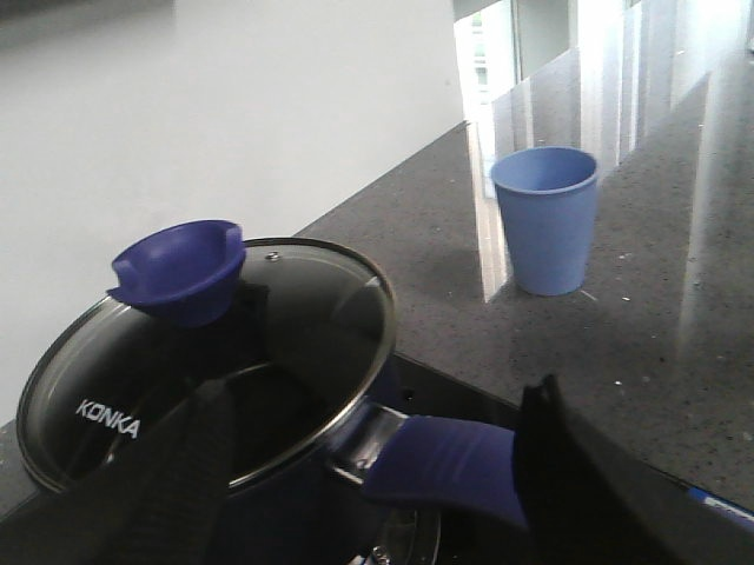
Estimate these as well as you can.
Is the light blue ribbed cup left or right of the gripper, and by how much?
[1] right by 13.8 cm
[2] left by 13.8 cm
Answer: 1
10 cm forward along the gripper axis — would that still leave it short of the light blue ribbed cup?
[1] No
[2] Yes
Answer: 2
